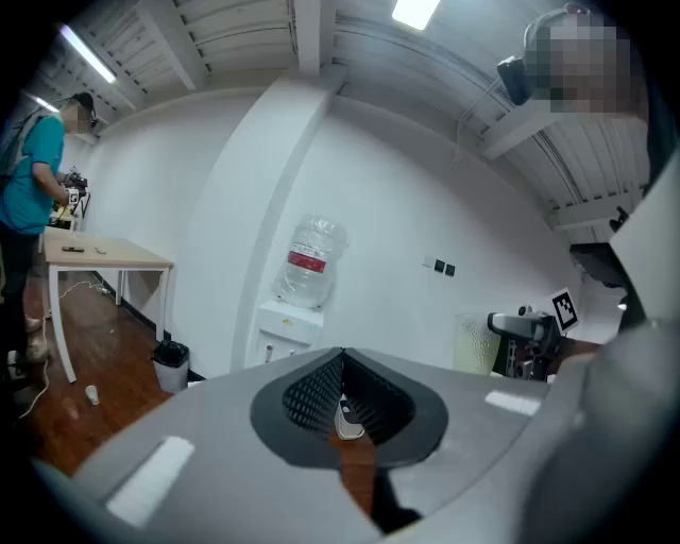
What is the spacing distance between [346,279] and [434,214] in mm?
967

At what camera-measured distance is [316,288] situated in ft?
2.453

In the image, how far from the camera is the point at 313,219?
739mm

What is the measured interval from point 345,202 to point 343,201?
0.018m

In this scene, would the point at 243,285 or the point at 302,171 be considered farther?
the point at 302,171

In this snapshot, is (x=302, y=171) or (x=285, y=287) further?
(x=302, y=171)

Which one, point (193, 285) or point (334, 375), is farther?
point (193, 285)

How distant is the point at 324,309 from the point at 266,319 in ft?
1.731

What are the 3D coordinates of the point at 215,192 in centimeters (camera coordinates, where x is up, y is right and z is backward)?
(50.9, -83.4, -82.5)

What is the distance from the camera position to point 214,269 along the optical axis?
823mm

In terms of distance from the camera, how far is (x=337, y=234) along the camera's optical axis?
2.478ft

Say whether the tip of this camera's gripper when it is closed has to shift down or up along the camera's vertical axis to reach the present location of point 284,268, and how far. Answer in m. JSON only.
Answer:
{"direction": "up", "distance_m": 0.064}

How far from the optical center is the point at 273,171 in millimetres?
863

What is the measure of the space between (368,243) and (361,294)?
1.269ft

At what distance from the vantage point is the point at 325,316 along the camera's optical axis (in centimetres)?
114.2

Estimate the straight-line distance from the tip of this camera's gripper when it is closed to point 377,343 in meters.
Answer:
1.217

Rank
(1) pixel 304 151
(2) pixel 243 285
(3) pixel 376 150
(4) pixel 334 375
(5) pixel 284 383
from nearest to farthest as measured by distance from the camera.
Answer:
1. (5) pixel 284 383
2. (4) pixel 334 375
3. (2) pixel 243 285
4. (1) pixel 304 151
5. (3) pixel 376 150

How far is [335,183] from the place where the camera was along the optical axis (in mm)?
1169

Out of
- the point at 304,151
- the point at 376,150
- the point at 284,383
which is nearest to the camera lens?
the point at 284,383

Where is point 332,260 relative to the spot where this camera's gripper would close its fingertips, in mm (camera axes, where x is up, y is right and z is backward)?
(100, -60, -661)

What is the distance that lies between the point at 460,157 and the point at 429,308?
166.8 centimetres

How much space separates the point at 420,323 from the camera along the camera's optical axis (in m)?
1.212

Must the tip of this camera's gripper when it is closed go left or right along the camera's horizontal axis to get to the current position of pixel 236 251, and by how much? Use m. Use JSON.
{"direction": "left", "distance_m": 0.632}

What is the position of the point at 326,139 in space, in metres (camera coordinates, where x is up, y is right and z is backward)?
(1.136, -0.139, -1.162)

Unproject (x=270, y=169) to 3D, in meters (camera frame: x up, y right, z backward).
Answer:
(0.637, -0.455, -0.861)

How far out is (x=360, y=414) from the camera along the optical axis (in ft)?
0.270

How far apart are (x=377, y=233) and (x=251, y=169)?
996 millimetres
